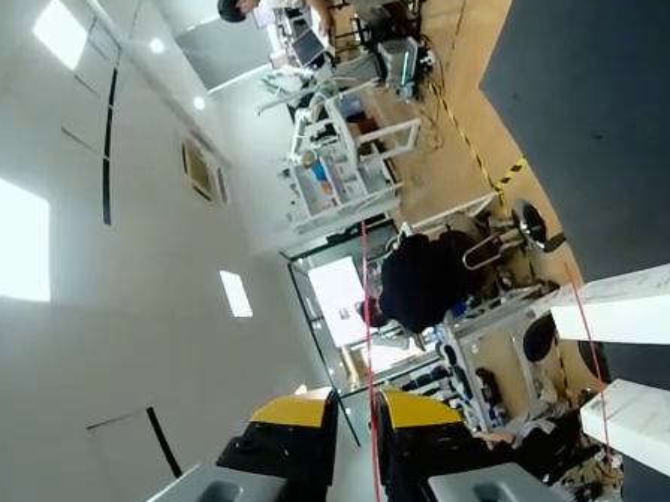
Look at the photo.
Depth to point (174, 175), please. Somewhere near 3.09 m.
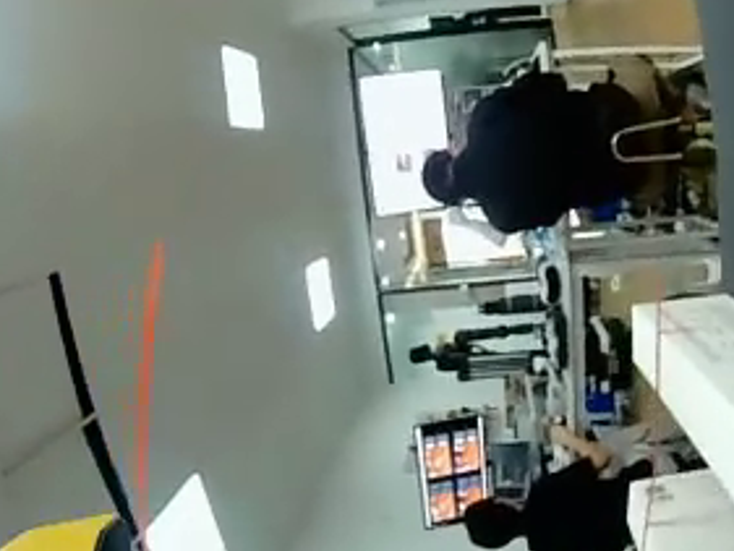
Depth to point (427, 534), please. Somewhere near 3.67 m.
